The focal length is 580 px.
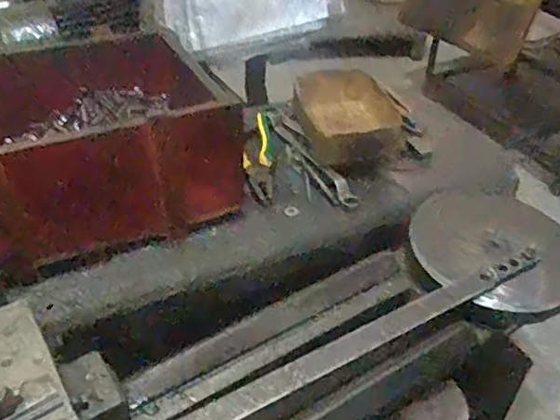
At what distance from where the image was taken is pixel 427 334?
1.823 ft

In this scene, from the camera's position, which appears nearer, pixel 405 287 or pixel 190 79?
pixel 405 287

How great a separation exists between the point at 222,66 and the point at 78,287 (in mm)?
424

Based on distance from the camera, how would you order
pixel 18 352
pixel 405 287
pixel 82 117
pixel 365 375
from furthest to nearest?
pixel 82 117
pixel 405 287
pixel 365 375
pixel 18 352

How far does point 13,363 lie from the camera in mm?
458

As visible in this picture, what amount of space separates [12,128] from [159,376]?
16.68 inches

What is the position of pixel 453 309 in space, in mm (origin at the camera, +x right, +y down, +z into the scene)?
(174, 100, 572)

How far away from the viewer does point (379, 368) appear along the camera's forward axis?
21.18 inches

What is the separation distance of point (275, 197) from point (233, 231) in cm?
8.4

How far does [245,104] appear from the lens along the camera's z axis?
2.989ft

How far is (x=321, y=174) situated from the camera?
79.6cm

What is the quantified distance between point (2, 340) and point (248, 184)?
38.0 cm

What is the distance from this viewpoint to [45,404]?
431 millimetres

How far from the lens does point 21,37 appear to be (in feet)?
2.908

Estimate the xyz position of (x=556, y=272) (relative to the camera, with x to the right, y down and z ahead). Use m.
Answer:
(0.298, 0.067, 0.610)

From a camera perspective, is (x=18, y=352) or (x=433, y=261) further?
(x=433, y=261)

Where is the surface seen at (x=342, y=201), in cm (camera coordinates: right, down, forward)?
(8.3, -1.2, 76.6)

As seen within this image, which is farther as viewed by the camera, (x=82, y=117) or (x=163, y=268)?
(x=82, y=117)

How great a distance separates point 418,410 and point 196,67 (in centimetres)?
57.5

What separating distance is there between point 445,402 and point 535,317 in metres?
0.145

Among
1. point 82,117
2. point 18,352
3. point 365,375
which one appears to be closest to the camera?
point 18,352

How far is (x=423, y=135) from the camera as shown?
0.901 metres

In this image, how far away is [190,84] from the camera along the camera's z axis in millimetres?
890
